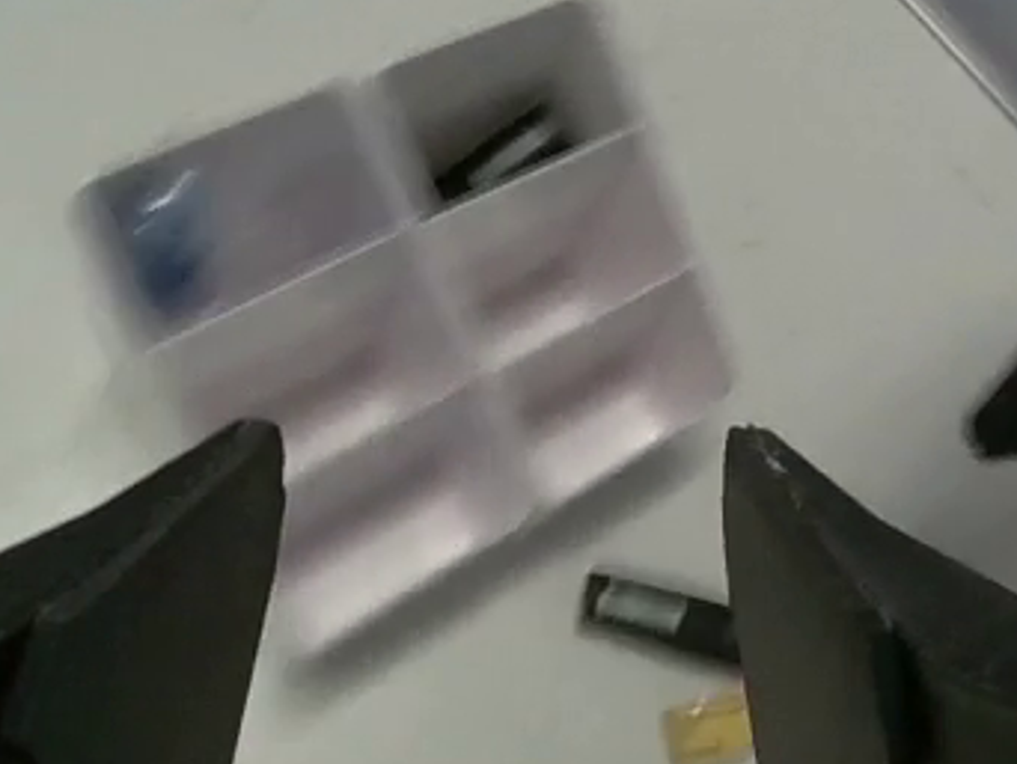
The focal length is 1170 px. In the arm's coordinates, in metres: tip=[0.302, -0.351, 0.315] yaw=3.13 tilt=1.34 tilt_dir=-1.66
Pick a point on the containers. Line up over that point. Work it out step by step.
Containers: at (391, 298)
Going straight down, the gripper lands at: (278, 719)
Error right in the picture: about 0.018 m
Error up in the picture: about 0.131 m
Picture right, in the arm's axes = (cos(yaw), sin(yaw)) = (cos(3.13), sin(3.13)) = (-1.000, 0.012)
Picture up, in the arm's axes = (-sin(yaw), cos(yaw)) = (-0.012, -1.000)
Move = error right * picture right + error up * picture up = 0.018 * (-1.000, 0.012) + 0.131 * (-0.012, -1.000) = (-0.020, -0.131) m
Goal = tip + move = (0.302, -0.351) + (-0.020, -0.131) = (0.282, -0.482) m
Distance to move = sqrt((-0.020)^2 + (-0.131)^2) = 0.133 m
Already lined up (within 0.02 m)? 0.133 >= 0.02, so no
